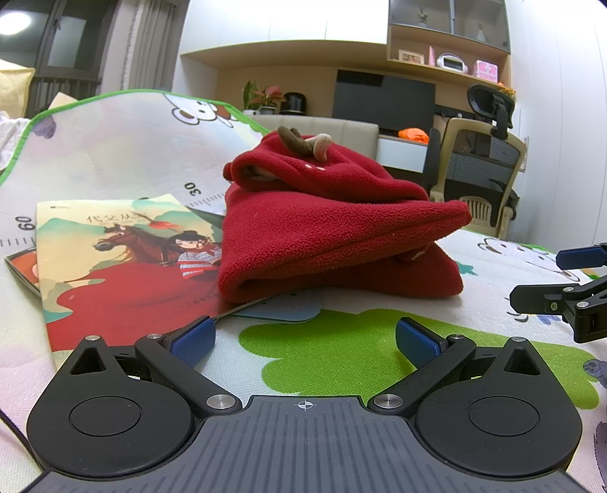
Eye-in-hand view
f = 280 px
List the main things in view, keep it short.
Red fleece, illustrated book, patterned mat, office chair, monitor, cabinets, gripper
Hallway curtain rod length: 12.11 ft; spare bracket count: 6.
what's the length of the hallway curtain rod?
The hallway curtain rod is 12.11 ft long.
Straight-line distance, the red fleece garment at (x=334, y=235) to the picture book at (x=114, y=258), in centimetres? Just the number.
17.6
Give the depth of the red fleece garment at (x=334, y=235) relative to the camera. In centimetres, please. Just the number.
16.5
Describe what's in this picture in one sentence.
A black gripper faces a folded red fleece item and an illustrated book on a patterned mat, with a desk, an office chair and cabinets in the background.
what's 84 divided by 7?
84 divided by 7 is 12.
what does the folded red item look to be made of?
Soft fleece fabric
